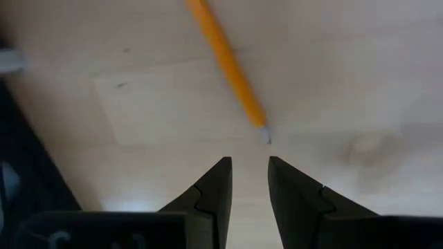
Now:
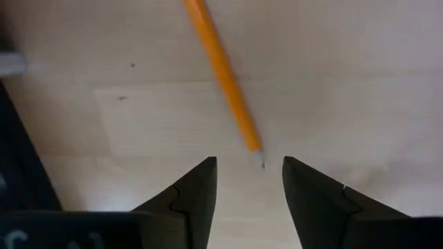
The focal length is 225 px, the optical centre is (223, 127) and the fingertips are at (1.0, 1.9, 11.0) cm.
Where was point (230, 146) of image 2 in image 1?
[234, 124]
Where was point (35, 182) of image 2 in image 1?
[47, 177]
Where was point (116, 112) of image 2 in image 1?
[116, 100]
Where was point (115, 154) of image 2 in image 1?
[118, 144]
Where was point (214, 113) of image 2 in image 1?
[215, 92]
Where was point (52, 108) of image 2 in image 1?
[53, 102]
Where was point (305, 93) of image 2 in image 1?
[305, 59]
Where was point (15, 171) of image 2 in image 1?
[26, 167]
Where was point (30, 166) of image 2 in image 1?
[41, 161]
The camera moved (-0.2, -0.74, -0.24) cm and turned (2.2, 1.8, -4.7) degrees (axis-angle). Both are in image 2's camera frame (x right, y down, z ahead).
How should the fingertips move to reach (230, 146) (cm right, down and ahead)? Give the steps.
Same point in image 1: (234, 124)
Lens distortion: small
Corrected for the turn = (234, 124) rotated by (-2.2, -1.8, 4.7) degrees = (227, 133)
Parallax in y = 133 − 146 = -13 px
Pixels from centre = 133 − 127 = 6 px
Depth = (focal length × move down − pixels from centre × move ahead) / parallax = (225 × (-0.74) − 6 × (-0.24)) / (-13) = (-166.5 − (-1.44)) / (-13) = -165.06 / (-13) = 12.7 cm
Right of the camera = (x − centre x) × depth / focal length = (230 − 223) × 12.7 / 225 = 0.4 cm
Down from the camera = (y − centre y) × depth / focal length = (146 − 127) × 12.7 / 225 = 1.1 cm
Offset = (right, down, depth) − fingertips = (0.4, 1.1, 12.7) − (1.0, 1.9, 11.0) = (-0.6, -0.8, 1.7) cm
Would closing now pinch that exact spot? no
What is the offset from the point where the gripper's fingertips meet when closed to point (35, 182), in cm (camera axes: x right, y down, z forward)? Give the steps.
Same point in image 1: (47, 177)
Lens distortion: small
Corrected for the turn = (47, 177) rotated by (-2.2, -1.8, 4.7) degrees = (30, 172)
Parallax in y = 172 − 182 = -10 px
Pixels from centre = 172 − 127 = 45 px
Depth = (focal length × move down − pixels from centre × move ahead) / parallax = (225 × (-0.74) − 45 × (-0.24)) / (-10) = (-166.5 − (-10.8)) / (-10) = -155.7 / (-10) = 15.6 cm
Right of the camera ≈ -13.2 cm
Down from the camera ≈ 3.9 cm
Offset = (right, down, depth) − fingertips = (-13.2, 3.9, 15.6) − (1.0, 1.9, 11.0) = (-14.2, 2.0, 4.6) cm
Would closing now pinch that exact spot? no
